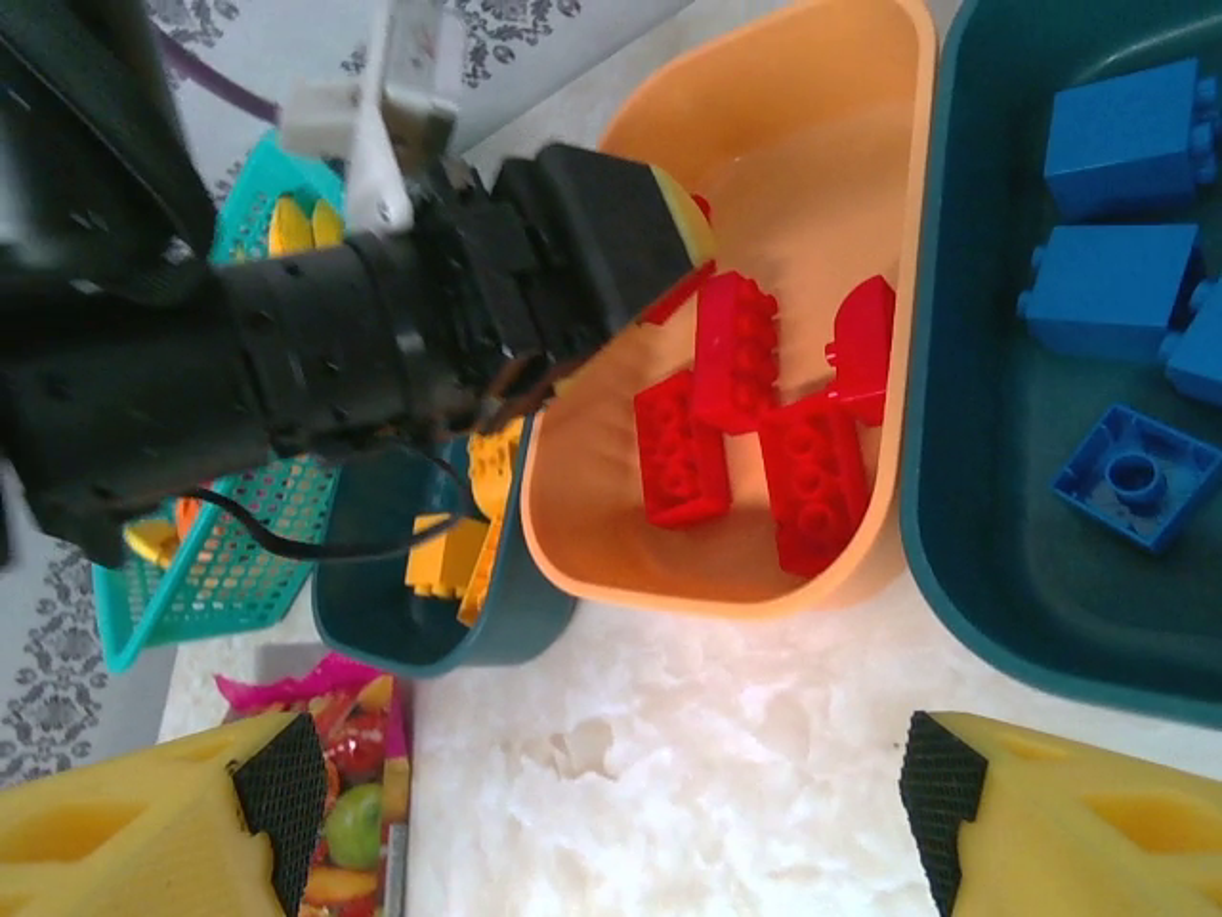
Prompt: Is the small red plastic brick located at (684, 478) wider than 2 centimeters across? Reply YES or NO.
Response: YES.

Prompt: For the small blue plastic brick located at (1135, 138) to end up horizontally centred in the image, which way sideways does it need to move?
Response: left

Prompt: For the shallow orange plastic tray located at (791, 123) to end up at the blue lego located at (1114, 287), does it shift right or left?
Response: right

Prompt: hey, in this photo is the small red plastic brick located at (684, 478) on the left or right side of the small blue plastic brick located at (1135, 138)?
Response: left

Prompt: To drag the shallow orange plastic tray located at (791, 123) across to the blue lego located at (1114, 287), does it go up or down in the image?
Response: down

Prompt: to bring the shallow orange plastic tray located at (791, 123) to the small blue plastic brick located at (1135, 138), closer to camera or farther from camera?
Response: closer

